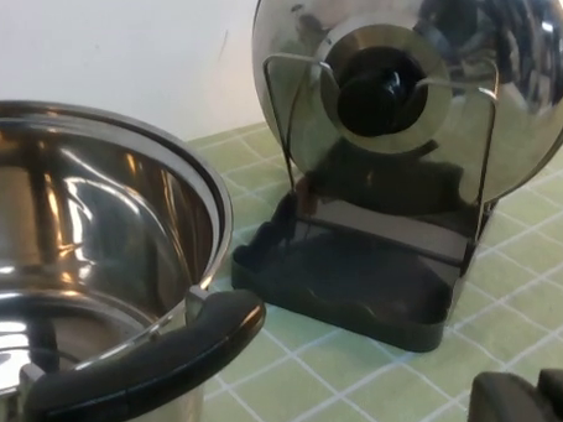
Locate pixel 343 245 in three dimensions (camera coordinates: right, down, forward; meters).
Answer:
(0.048, 0.027, 0.579)

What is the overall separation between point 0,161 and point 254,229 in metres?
0.22

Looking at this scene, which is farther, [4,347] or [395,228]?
[395,228]

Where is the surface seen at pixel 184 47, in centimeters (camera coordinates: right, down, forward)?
(-8.4, -14.1, 64.9)

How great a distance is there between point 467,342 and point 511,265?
107 millimetres

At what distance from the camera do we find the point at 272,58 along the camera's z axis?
52.9cm

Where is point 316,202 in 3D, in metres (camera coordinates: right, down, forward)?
(0.028, -0.007, 0.615)

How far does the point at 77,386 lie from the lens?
21.2cm

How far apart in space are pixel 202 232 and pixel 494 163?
224 millimetres

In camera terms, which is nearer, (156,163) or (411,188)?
(156,163)

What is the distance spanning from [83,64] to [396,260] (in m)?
0.29

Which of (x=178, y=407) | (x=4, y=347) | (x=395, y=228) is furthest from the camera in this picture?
(x=395, y=228)

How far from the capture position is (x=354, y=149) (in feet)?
1.77

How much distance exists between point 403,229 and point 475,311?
0.320 feet

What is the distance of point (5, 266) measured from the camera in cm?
46.1

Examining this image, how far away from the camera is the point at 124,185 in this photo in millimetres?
432

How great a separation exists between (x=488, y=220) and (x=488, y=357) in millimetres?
157

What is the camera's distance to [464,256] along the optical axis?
56.9cm

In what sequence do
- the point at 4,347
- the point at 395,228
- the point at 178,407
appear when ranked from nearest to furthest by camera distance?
the point at 178,407, the point at 4,347, the point at 395,228

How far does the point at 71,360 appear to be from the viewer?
0.44 meters

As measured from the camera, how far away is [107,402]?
0.690 ft

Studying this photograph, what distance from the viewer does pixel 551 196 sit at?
2.227 ft
